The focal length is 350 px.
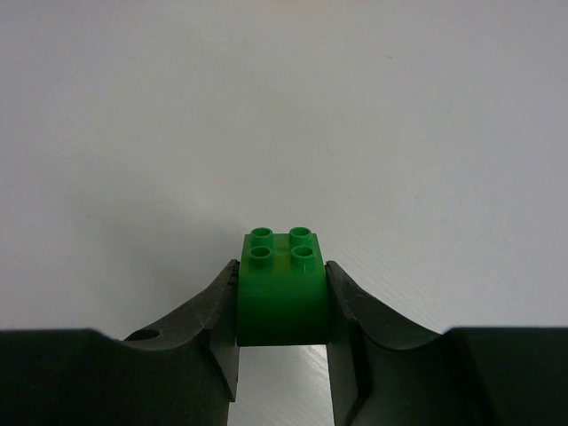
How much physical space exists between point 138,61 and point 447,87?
25.8cm

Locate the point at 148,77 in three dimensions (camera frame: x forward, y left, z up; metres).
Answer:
(0.276, 0.111, 0.110)

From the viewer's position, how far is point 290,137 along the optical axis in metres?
0.273

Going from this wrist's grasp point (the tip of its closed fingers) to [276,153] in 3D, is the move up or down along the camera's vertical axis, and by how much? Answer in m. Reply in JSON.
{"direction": "up", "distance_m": 0.070}

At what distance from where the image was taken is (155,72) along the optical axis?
0.912 ft

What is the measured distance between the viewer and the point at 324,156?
271mm

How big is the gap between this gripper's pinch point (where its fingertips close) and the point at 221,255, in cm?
10.6

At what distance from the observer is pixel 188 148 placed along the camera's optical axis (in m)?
0.263

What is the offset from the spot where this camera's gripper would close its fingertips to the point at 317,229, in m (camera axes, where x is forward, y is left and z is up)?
(0.107, -0.023, 0.013)

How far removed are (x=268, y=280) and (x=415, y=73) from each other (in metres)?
0.255

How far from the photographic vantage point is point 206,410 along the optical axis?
0.074 meters

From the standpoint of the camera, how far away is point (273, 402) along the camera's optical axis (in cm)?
22.3

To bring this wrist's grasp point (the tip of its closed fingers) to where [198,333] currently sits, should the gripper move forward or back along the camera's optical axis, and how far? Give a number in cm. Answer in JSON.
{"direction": "back", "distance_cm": 7.3}

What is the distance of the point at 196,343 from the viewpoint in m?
0.070

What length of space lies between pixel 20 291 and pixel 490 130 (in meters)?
0.371

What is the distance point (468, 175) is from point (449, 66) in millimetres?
102

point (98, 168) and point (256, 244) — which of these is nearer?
point (256, 244)

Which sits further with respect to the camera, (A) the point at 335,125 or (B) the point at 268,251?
(A) the point at 335,125

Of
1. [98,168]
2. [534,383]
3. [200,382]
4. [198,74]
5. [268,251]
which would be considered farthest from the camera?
[198,74]

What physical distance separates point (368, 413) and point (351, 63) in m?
0.284

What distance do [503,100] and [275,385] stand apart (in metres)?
0.293

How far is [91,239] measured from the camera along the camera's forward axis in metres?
0.241

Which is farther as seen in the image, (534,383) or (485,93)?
(485,93)

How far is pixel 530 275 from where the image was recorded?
258 mm

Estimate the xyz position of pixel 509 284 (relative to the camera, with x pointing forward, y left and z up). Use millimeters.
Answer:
(255, -164, -51)

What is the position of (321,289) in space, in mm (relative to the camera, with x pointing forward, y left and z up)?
(121, -12, -26)

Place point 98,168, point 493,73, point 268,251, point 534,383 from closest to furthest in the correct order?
point 534,383 < point 268,251 < point 98,168 < point 493,73
